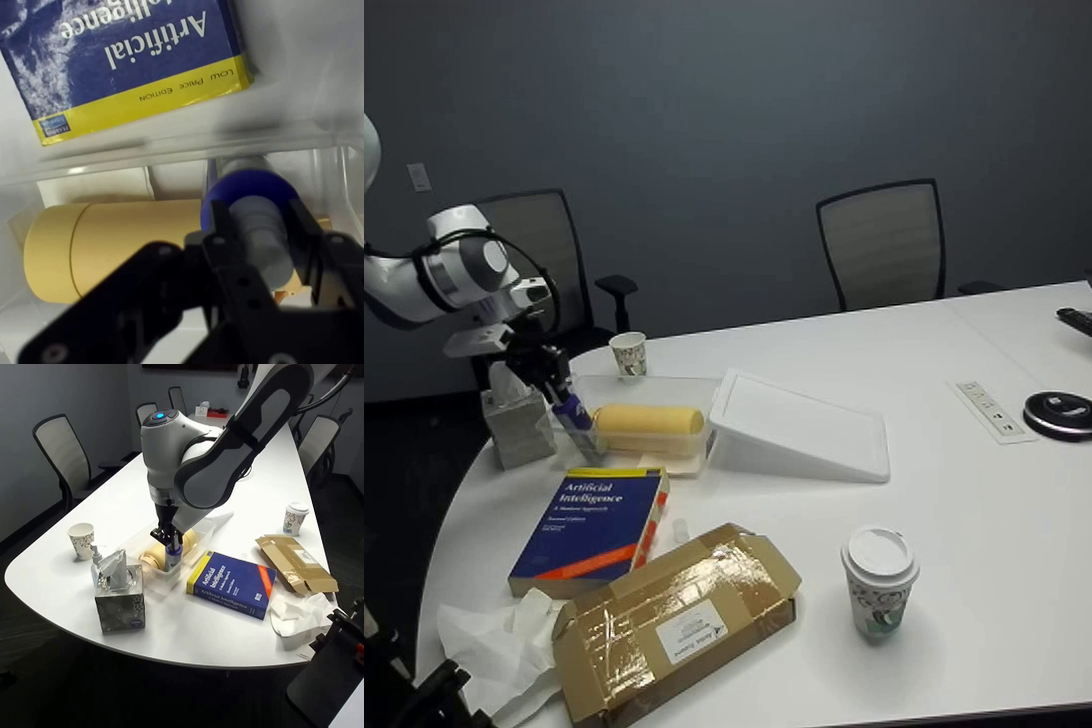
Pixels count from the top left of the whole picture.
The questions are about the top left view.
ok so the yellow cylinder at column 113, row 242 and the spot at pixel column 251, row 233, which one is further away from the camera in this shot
the yellow cylinder at column 113, row 242

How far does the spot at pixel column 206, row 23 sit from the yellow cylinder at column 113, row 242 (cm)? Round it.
~18 cm

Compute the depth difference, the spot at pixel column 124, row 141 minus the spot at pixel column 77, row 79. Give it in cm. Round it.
~6 cm

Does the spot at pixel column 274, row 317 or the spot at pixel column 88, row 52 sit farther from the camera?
the spot at pixel column 88, row 52

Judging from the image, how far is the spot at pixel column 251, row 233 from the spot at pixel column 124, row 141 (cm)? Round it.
~23 cm

